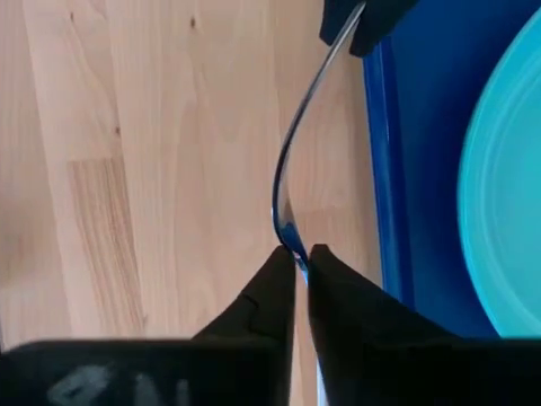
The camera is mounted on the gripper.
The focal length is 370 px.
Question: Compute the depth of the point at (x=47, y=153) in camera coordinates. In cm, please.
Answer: 21.6 cm.

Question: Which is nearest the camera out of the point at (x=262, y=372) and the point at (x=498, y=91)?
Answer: The point at (x=262, y=372).

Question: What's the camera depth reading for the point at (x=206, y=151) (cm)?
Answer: 21.3 cm.

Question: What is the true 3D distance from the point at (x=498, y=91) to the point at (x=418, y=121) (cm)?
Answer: 4.1 cm.

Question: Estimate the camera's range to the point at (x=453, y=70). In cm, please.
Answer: 20.4 cm.

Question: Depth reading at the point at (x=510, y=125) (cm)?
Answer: 19.6 cm.

